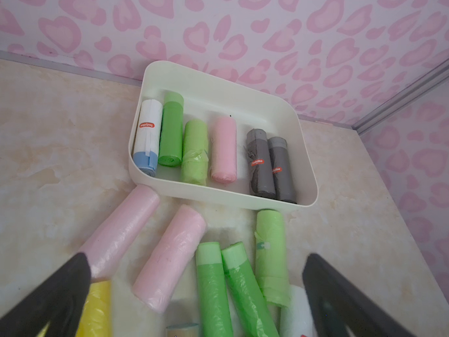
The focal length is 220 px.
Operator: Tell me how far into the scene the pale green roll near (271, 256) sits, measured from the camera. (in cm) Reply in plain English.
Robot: The distance between the lens and the pale green roll near (271, 256) is 35.3 centimeters.
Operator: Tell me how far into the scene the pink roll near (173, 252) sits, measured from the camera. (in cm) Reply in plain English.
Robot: The distance between the lens and the pink roll near (173, 252) is 30.6 centimeters.
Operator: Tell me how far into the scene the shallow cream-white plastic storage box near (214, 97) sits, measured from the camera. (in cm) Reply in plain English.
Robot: The distance between the lens and the shallow cream-white plastic storage box near (214, 97) is 51.8 centimeters.
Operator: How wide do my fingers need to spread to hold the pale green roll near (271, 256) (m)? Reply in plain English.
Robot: Edge to edge, the pale green roll near (271, 256) spans 0.050 meters.
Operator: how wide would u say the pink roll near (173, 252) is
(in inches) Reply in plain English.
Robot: Width-wise, the pink roll near (173, 252) comes in at 1.9 inches.
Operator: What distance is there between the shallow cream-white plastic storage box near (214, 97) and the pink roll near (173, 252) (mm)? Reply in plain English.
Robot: The shallow cream-white plastic storage box near (214, 97) and the pink roll near (173, 252) sit about 331 millimeters from each other.
